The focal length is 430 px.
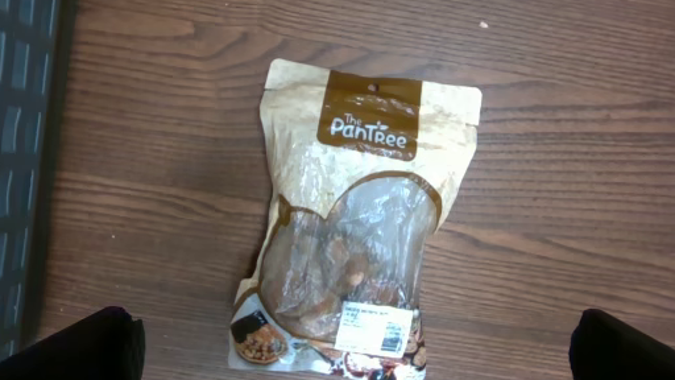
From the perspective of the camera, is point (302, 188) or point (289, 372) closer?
point (302, 188)

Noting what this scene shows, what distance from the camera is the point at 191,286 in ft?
1.07

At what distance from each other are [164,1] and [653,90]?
0.39 meters

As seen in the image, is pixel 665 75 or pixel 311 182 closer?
pixel 311 182

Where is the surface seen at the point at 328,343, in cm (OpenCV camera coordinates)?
(-0.6, 10.7, 30.1)

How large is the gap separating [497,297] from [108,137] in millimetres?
322

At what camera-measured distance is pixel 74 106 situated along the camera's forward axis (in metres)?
0.32

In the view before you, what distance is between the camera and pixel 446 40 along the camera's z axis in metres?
0.33

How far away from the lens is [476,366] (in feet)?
1.11

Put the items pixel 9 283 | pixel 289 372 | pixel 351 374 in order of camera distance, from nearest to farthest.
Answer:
1. pixel 9 283
2. pixel 351 374
3. pixel 289 372

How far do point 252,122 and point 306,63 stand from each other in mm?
60

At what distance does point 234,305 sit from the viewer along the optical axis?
12.94 inches

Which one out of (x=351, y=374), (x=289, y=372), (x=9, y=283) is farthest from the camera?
(x=289, y=372)

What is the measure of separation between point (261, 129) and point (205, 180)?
57 millimetres

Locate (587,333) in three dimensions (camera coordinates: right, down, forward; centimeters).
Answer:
(5.1, 2.9, 8.6)

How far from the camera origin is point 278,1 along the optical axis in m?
0.32

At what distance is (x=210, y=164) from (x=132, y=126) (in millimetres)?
64

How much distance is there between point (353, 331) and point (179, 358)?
139 mm

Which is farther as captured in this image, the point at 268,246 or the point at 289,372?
the point at 289,372

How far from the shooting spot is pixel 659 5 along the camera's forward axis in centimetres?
33.4

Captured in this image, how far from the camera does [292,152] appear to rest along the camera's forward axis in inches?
11.56

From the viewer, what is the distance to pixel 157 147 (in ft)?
1.05

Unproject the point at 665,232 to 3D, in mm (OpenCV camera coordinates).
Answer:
(266, 35, 340)
